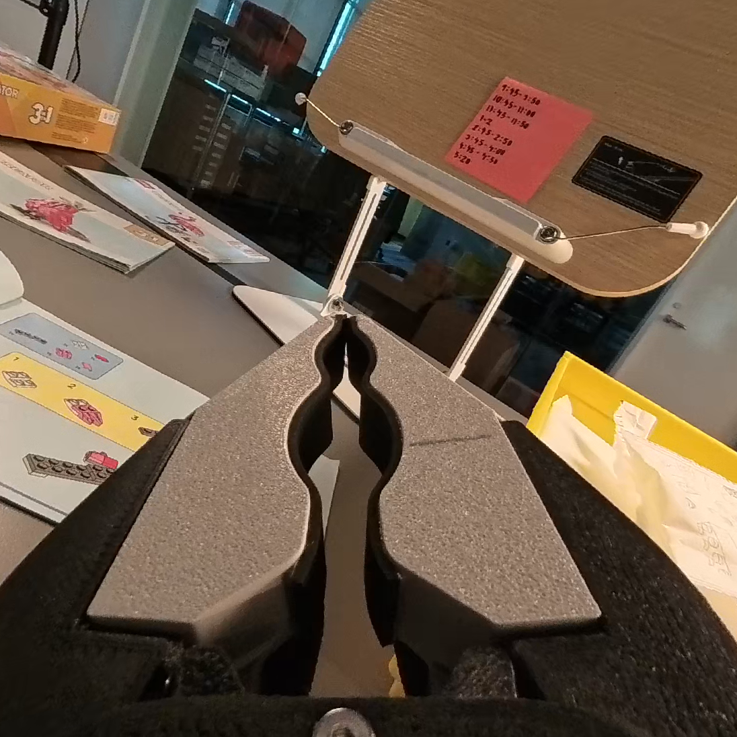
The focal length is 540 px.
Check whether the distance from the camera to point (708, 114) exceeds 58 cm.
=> no
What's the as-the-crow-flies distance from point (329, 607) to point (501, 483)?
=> ~15.3 cm
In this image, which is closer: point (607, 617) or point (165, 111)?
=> point (607, 617)
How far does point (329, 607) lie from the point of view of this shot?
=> ~21.2 cm
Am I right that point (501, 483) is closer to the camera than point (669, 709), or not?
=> no
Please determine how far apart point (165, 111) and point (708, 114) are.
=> ~396.3 cm
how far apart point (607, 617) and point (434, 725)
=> ~2.7 cm
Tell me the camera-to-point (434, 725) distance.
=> ~5.2 cm
